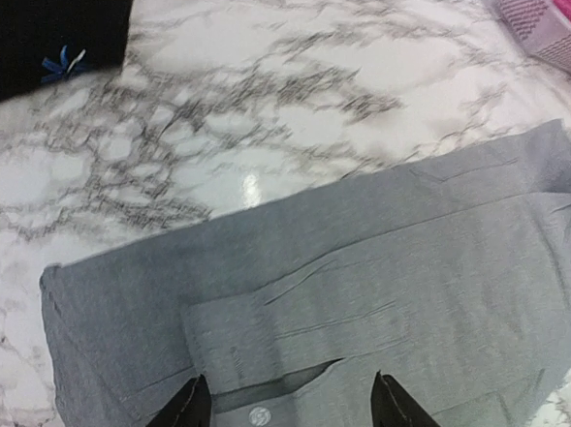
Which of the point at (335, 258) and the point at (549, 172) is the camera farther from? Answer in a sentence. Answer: Out of the point at (335, 258) and the point at (549, 172), the one further from the camera is the point at (549, 172).
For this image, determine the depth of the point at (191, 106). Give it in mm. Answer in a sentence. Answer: The point at (191, 106) lies at roughly 248 millimeters from the camera.
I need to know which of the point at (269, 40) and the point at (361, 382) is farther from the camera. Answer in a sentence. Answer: From the camera's viewpoint, the farther of the point at (269, 40) and the point at (361, 382) is the point at (269, 40).
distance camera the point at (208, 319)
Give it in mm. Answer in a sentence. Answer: The camera depth at the point at (208, 319) is 202 millimeters.
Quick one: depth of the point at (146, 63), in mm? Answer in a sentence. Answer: The depth of the point at (146, 63) is 256 millimeters.
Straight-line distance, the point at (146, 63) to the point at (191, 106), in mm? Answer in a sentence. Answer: As the crow flies, the point at (146, 63) to the point at (191, 106) is 69 millimeters.
